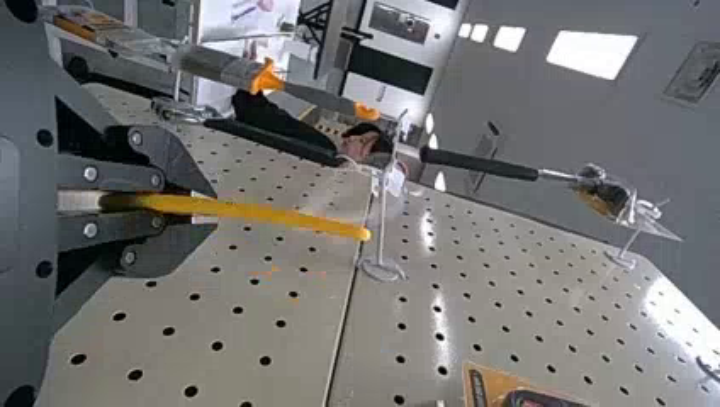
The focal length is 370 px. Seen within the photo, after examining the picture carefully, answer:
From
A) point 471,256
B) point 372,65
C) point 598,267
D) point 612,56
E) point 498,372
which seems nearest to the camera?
point 498,372

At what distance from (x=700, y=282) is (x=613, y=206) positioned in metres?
1.717

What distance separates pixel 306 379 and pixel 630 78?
235.8 centimetres

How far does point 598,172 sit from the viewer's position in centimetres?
44.5

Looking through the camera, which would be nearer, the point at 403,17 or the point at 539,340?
the point at 539,340

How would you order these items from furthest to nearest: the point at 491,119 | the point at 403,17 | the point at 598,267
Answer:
the point at 403,17 > the point at 491,119 > the point at 598,267

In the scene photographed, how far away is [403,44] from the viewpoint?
3.862 m

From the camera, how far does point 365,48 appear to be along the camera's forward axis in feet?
12.971

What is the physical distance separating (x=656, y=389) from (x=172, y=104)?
0.424 meters

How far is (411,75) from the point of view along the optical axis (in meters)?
4.003

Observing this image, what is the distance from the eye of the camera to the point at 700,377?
0.315 meters

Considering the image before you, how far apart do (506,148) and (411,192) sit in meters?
2.727

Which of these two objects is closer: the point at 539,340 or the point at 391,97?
the point at 539,340

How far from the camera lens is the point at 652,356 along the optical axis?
32.0 centimetres

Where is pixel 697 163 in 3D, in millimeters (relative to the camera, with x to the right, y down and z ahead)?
(1468, -169, 1621)

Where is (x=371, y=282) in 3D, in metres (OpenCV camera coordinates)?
(0.004, 0.066, 0.300)

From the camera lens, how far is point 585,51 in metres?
2.226

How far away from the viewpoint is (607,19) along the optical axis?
2110 mm

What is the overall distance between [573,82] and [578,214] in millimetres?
852

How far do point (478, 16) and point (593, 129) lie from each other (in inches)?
72.57

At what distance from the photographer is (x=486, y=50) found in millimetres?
3257

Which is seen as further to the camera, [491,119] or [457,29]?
[457,29]

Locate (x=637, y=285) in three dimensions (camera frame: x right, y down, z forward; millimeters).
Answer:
(324, 100, 436)
